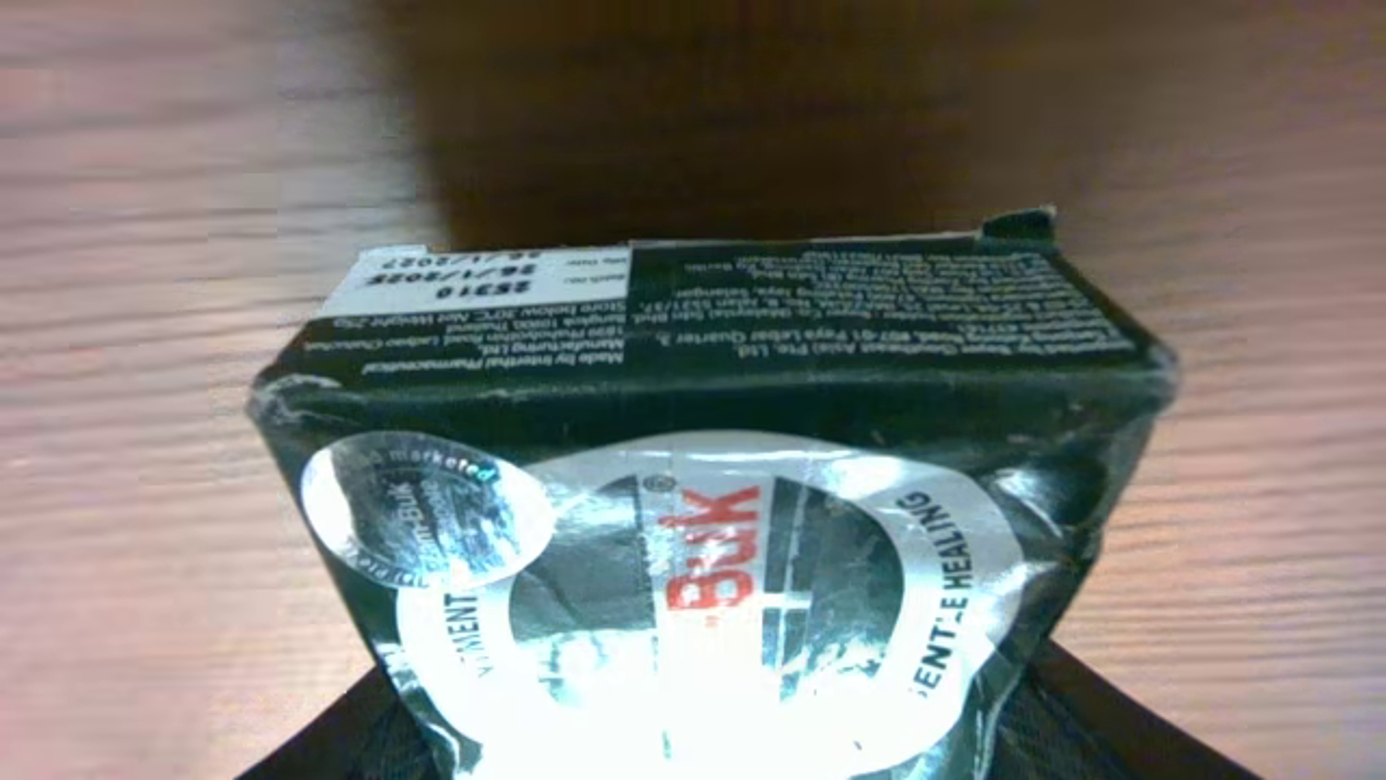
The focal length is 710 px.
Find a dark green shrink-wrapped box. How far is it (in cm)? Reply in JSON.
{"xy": [704, 477], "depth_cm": 5.0}
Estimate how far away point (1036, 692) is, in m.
0.063
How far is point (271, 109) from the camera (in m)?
0.069
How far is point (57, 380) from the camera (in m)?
0.089
